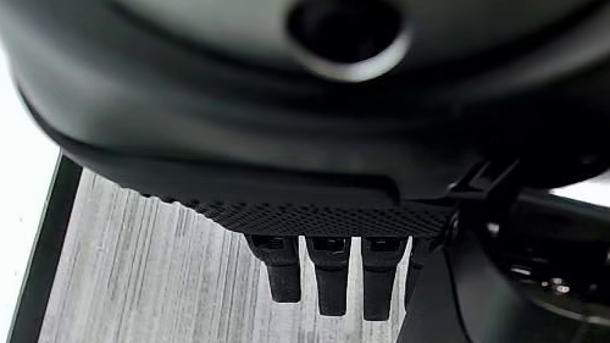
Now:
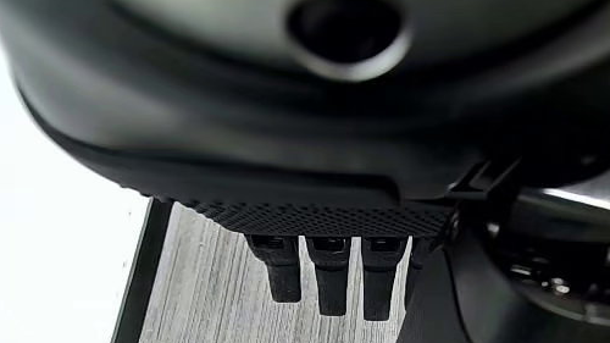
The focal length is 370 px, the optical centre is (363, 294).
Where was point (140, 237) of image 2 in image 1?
[34, 244]
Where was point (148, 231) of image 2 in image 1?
[43, 237]
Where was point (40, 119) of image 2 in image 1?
on the gripper
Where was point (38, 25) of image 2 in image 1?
on the gripper
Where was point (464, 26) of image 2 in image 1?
on the gripper
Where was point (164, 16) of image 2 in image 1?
on the gripper
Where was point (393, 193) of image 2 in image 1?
on the gripper
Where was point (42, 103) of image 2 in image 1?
on the gripper
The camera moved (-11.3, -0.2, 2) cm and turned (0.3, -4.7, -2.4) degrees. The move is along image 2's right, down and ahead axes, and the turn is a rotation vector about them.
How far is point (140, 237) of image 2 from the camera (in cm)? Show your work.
Same point in image 1: (34, 244)
Lens distortion: small
Without the rotation = (34, 244) rotated by (-0.3, 4.7, 2.4) degrees = (87, 237)
Disparity in x = 87 - 140 = -53 px
Pixels from centre = 87 - 363 = -276 px
Depth = (focal length · move right - pixels from centre · move ahead) / disparity = (370 · (-11.3) - (-276) · 2) / (-53) = (-4181 - (-552)) / (-53) = -3629 / (-53) = 68.5 cm
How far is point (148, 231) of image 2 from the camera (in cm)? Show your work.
Same point in image 1: (43, 237)
Lens distortion: small
Without the rotation = (43, 237) rotated by (-0.3, 4.7, 2.4) degrees = (95, 231)
Disparity in x = 95 - 148 = -53 px
Pixels from centre = 95 - 363 = -268 px
Depth = (focal length · move right - pixels from centre · move ahead) / disparity = (370 · (-11.3) - (-268) · 2) / (-53) = (-4181 - (-536)) / (-53) = -3645 / (-53) = 68.8 cm
